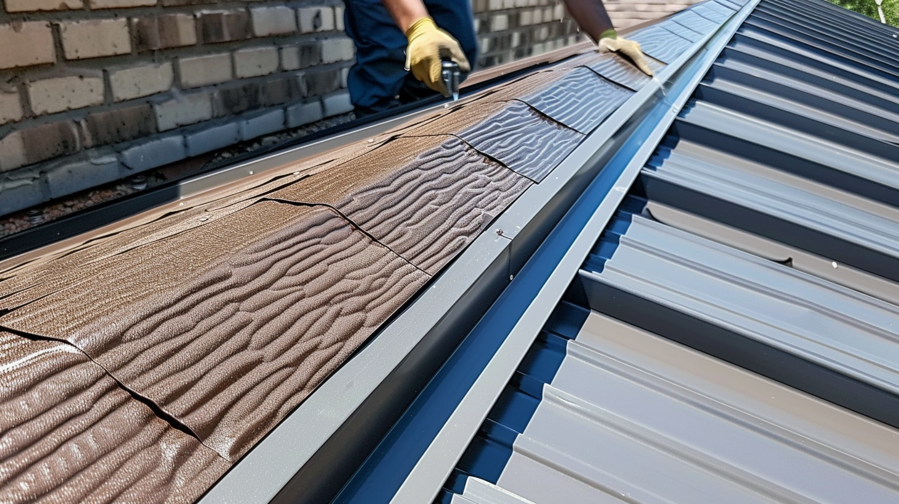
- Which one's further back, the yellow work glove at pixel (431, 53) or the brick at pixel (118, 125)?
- the brick
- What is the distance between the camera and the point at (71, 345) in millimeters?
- 602mm
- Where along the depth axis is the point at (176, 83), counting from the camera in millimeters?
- 1904mm
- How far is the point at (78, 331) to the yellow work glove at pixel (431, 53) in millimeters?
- 1057mm
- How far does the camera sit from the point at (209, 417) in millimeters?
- 605mm
